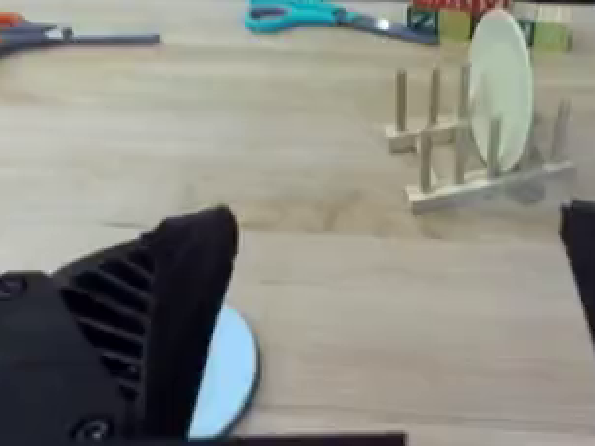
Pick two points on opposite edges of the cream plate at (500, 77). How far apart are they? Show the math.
Physical span ≈ 11.0 cm
Edges: (502, 10), (502, 169)
Apparent span = 169 - 10 = 159 px
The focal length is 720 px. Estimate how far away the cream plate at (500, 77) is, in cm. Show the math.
Distance from the camera = focal length × physical span / apparent span = 720 × 11.0 / 159 = 49.8 cm
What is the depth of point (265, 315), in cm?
46.0
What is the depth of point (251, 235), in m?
0.508
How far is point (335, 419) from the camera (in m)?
0.409
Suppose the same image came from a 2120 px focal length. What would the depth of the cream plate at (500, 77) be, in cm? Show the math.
Distance from the camera = focal length × physical span / apparent span = 2120 × 11.0 / 159 = 146.7 cm
